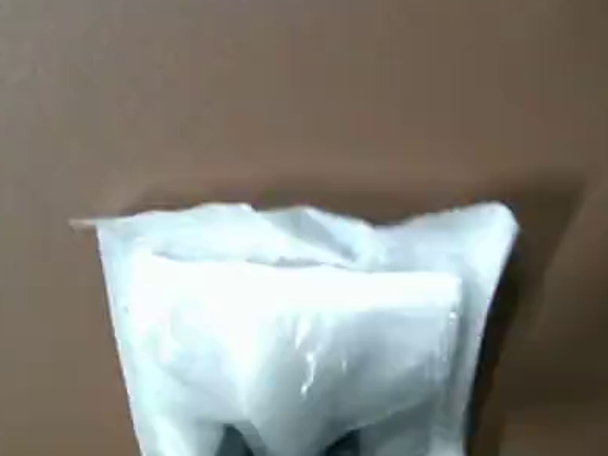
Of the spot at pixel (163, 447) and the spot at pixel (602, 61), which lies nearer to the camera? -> Pretty sure it's the spot at pixel (602, 61).
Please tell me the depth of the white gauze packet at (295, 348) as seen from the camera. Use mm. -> Approximately 121 millimeters.
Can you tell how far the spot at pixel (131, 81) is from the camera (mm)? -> Depth: 121 millimeters.
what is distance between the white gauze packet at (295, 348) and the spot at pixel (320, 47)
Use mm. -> Around 60 millimeters, point to point.
